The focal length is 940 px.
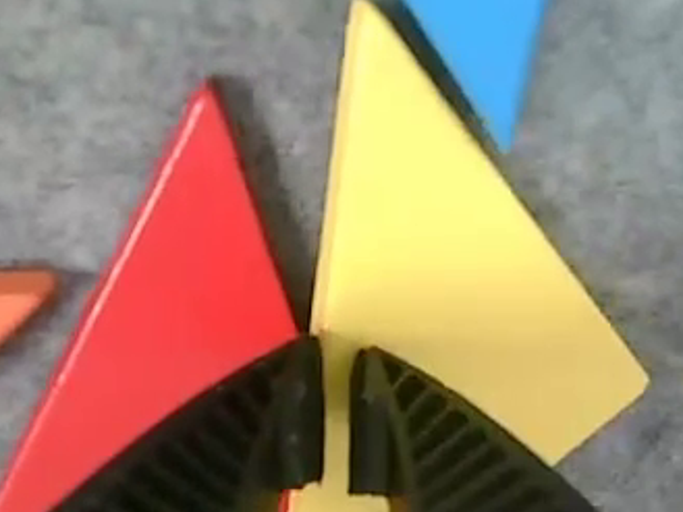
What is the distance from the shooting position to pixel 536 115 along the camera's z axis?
0.383 feet

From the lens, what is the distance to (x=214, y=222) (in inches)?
4.74

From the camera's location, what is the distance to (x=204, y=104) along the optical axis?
0.11 meters

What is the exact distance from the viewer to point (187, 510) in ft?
0.32

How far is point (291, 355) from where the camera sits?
4.76 inches

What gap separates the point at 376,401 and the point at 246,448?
0.056ft

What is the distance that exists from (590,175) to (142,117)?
5.7 cm

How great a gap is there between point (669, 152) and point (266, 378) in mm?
59

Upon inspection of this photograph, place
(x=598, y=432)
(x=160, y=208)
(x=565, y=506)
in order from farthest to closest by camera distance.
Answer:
(x=598, y=432)
(x=160, y=208)
(x=565, y=506)

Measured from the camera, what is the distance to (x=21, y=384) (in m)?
0.14

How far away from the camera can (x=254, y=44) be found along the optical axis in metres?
0.11

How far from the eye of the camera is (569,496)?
0.322 ft

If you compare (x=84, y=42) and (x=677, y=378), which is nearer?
(x=84, y=42)

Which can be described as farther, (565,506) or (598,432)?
(598,432)

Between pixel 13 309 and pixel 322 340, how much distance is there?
0.129 ft

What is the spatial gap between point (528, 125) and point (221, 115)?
38 millimetres

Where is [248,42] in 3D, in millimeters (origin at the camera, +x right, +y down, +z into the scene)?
(-11, -26, 112)

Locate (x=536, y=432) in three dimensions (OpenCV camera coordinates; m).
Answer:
(0.027, 0.025, 0.132)

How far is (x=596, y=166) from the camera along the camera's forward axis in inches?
4.73

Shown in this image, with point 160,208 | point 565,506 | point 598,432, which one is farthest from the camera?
point 598,432

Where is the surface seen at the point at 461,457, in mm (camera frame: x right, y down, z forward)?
(13, 22, 106)

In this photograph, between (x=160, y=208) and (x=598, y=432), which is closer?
(x=160, y=208)

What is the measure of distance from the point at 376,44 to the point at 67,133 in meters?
0.04
